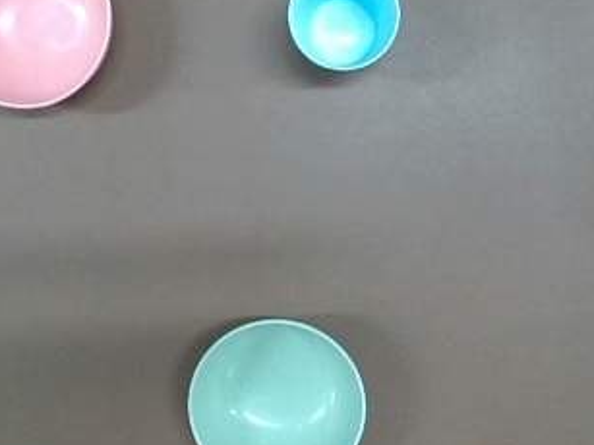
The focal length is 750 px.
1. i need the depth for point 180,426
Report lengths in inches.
24.9 inches from the camera.
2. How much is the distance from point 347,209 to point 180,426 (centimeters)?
Estimated: 22.8 centimeters.
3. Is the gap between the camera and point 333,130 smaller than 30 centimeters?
No.
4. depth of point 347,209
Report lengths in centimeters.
Roughly 60.6 centimeters.
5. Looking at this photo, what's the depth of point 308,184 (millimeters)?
Around 606 millimeters.
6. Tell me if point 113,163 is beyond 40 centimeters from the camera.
Yes.
